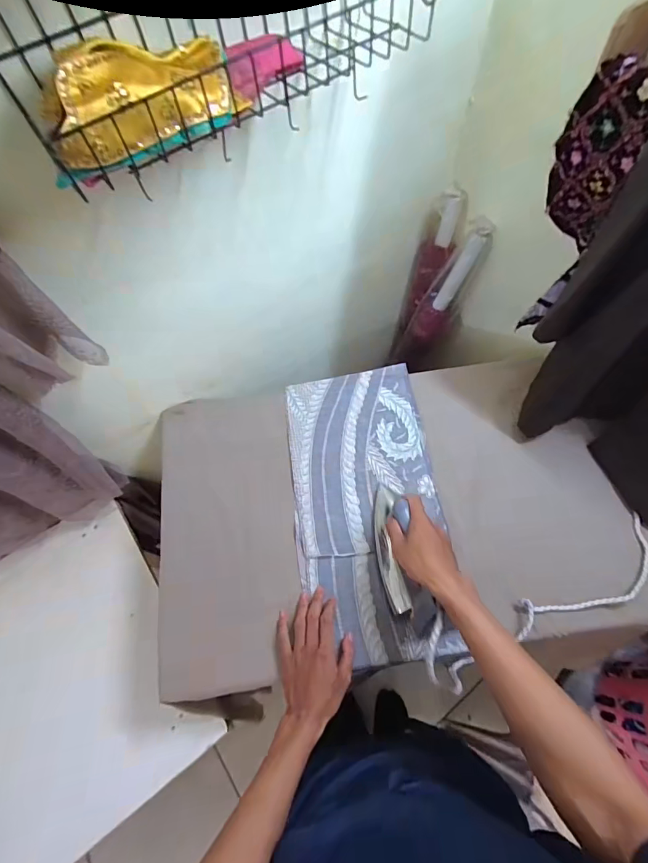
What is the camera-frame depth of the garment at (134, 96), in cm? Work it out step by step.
Edges: (45, 121), (221, 49)
Real size across the line of sight ≈ 16.2 cm
Apparent size = √((221 - 45)² + (121 - 49)²) = 190 px
Focal length ≈ 410 px
Distance = focal length · real size / apparent size = 410 · 16.2 / 190 = 35.0 cm
